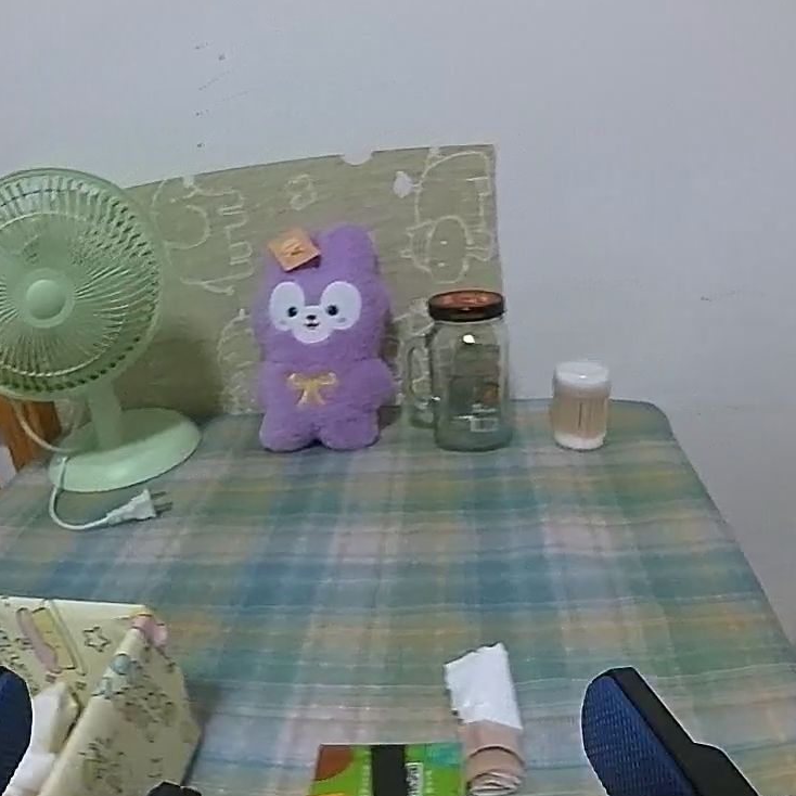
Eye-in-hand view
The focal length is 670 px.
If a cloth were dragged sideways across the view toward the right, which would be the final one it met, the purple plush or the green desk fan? The purple plush.
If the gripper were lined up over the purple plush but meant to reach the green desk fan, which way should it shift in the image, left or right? Left.
